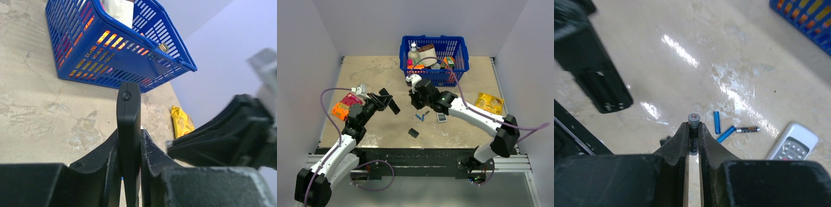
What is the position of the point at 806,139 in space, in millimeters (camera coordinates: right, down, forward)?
(194, 60, 297)

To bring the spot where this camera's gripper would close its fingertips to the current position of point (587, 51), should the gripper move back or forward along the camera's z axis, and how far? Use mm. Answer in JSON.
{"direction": "back", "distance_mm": 18}

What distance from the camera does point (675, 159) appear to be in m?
0.071

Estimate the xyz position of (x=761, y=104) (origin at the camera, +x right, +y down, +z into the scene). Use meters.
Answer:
(0.122, -0.004, 0.319)

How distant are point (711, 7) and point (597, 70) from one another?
0.267 m

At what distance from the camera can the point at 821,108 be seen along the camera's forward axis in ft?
1.013

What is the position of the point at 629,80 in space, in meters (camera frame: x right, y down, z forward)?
(-0.134, -0.051, 0.342)

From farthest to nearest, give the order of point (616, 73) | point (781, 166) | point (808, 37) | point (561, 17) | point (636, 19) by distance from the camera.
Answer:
point (636, 19) → point (808, 37) → point (616, 73) → point (561, 17) → point (781, 166)

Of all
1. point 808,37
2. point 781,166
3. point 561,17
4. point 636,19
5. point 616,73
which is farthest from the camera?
point 636,19

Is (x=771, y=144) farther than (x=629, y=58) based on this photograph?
No

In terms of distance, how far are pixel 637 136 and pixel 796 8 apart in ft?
1.181

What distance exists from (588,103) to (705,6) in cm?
30.6

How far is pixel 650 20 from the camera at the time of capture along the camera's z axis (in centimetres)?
33.6

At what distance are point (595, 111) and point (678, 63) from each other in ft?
0.652

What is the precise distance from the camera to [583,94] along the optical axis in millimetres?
352

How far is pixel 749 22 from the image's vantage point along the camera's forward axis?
0.318 meters

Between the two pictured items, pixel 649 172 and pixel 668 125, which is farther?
pixel 668 125

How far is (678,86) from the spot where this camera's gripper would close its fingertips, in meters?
0.195

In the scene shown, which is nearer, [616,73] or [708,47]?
[616,73]

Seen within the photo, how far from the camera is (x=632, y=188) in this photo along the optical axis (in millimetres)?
30

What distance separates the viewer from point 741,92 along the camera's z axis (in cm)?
32.2

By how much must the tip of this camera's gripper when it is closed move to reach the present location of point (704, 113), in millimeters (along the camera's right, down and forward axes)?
(19, -3, 180)

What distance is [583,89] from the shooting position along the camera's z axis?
0.152 metres

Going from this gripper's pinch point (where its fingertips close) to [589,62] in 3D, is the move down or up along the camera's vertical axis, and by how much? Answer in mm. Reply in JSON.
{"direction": "up", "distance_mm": 53}

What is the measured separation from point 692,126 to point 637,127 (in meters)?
0.238

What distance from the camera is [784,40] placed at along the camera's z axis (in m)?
0.313

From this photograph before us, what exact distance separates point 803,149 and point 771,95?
11.1cm
